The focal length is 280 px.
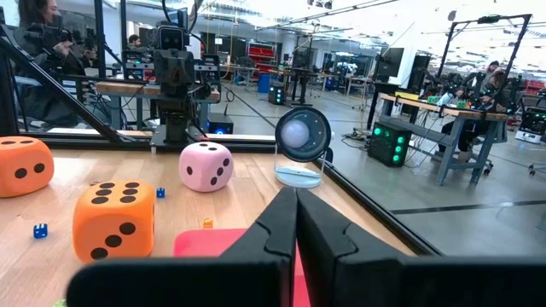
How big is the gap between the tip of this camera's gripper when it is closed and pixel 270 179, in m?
0.53

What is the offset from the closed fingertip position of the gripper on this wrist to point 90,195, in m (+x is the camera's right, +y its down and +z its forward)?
(-0.222, 0.033, 0.214)

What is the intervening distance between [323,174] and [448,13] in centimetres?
536.2

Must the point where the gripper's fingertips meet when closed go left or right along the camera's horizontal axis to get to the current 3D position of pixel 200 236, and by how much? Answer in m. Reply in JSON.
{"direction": "left", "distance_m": 0.098}

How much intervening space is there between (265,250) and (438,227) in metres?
2.54

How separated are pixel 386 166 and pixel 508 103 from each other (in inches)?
54.00

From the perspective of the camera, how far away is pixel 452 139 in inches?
113.53

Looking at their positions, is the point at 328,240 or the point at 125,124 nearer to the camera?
the point at 328,240

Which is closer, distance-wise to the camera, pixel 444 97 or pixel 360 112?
pixel 444 97

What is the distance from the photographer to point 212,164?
0.52 m

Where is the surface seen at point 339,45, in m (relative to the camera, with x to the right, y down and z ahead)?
(1.324, -2.087, 5.430)

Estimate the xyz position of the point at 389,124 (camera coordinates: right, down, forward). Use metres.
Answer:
(1.480, -0.351, 3.479)

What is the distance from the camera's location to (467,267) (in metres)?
0.04

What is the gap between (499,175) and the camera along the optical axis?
353.4 cm

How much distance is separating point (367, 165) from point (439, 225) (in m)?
1.29

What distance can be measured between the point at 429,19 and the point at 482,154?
9.452ft

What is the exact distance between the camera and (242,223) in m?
0.45

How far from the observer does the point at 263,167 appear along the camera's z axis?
27.70 inches

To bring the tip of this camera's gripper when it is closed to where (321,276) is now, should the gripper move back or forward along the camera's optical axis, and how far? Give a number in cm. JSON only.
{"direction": "back", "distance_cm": 3.8}

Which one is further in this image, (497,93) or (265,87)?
(265,87)

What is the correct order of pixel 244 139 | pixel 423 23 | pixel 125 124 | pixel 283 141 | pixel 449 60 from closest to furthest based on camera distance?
pixel 283 141 < pixel 244 139 < pixel 125 124 < pixel 449 60 < pixel 423 23

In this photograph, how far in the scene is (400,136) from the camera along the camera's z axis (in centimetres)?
326.2

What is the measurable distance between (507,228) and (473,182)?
3.421 feet

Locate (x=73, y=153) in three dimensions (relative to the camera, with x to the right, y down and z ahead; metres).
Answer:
(-0.467, 0.003, 0.650)

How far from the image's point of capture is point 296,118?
55.6 cm

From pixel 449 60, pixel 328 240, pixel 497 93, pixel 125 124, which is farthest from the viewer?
pixel 449 60

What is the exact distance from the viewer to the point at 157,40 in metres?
0.55
